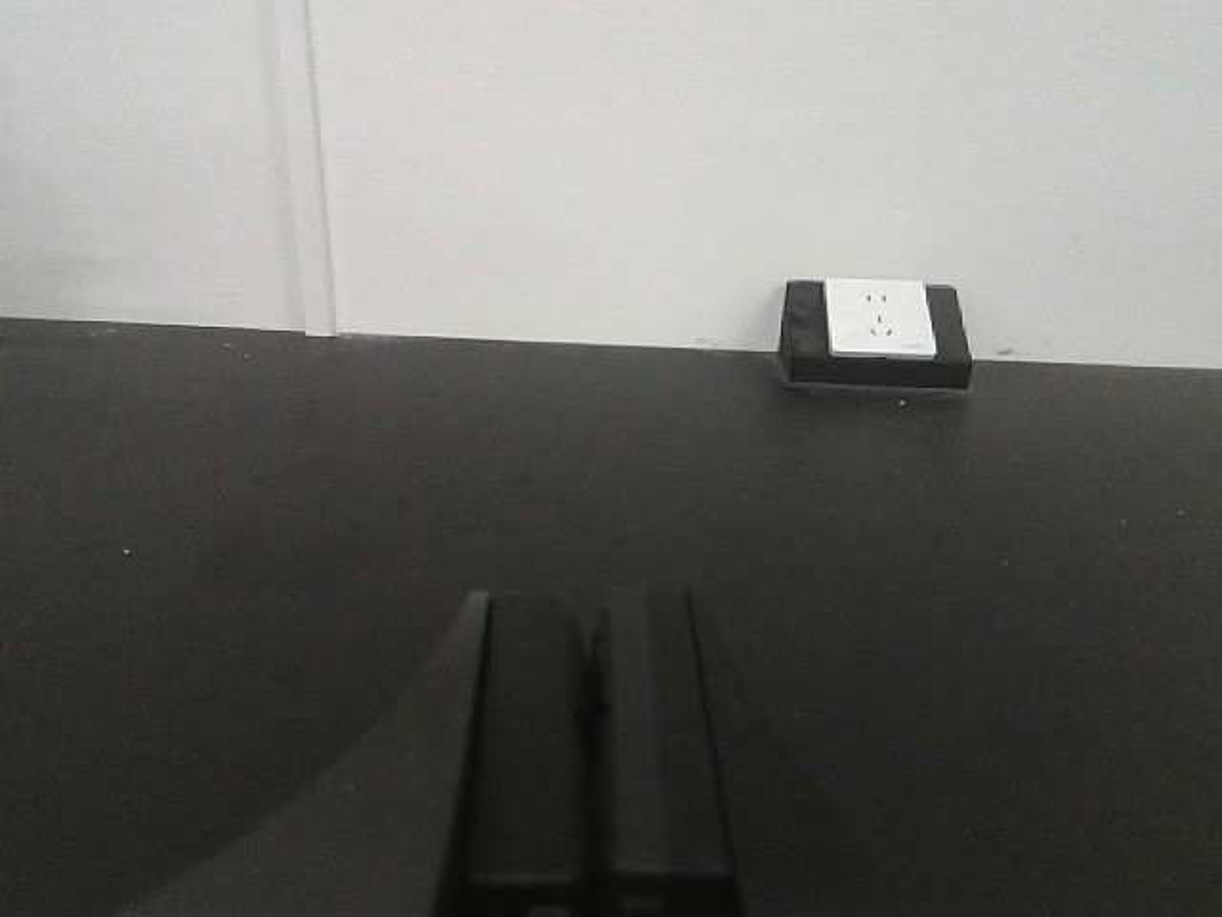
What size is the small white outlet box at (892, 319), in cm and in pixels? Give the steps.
Real size ≈ 8.5 cm
Edges: (827, 319), (930, 319)
Apparent size = 930 − 827 = 103 px
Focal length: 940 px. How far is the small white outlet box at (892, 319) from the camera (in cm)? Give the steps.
Distance = focal length × real size ÷ apparent size = 940 × 8.5 ÷ 103 = 77.6 cm
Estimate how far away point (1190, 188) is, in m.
0.784
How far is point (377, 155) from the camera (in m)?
0.801
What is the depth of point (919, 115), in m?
0.774
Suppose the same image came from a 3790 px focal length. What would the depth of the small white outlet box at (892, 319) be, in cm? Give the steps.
Distance = focal length × real size ÷ apparent size = 3790 × 8.5 ÷ 103 = 312.8 cm
